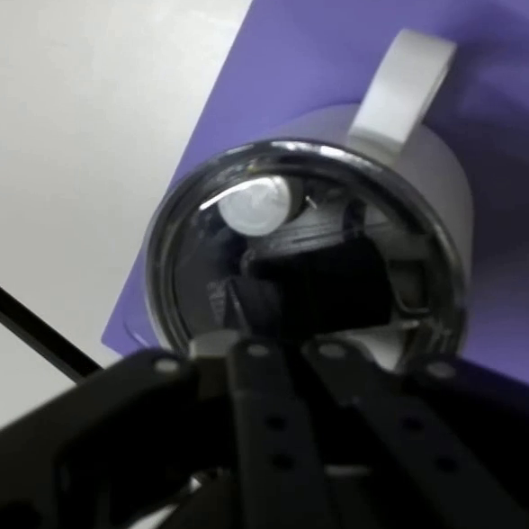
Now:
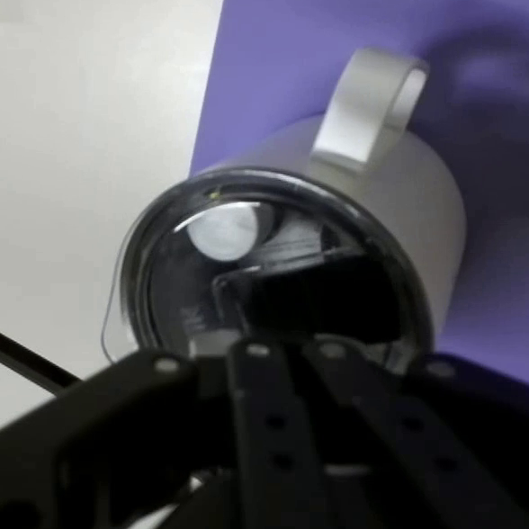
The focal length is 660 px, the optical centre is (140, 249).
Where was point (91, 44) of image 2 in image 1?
out of view
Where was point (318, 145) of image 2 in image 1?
[357, 123]
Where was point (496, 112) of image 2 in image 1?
[501, 125]
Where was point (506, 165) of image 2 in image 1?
[498, 177]
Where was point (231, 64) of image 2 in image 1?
[261, 26]
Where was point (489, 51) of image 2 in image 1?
[510, 67]
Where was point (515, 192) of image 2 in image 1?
[500, 203]
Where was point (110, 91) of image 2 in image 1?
[130, 28]
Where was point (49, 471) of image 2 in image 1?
on the gripper
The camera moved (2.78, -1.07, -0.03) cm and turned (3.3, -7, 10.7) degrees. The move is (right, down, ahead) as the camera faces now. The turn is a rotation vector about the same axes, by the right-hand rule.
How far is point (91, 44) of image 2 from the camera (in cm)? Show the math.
Match in image 1: out of view, so can't triangulate
Depth by eye ≈ 28.7 cm
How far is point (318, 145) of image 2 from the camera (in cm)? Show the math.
Match in image 1: (357, 123)
Lens distortion: small
Corrected for the turn = (357, 123) rotated by (-3.3, 7, -10.7) degrees = (422, 110)
Parallax in x = 422 - 318 = 104 px
Pixels from centre = 422 - 140 = 282 px
Depth = (focal length · move right - pixels from centre · move ahead) / parallax = (660 · 2.78 - 282 · (-0.03)) / 104 = (1834.8 - (-8.46)) / 104 = 1843.26 / 104 = 17.7 cm
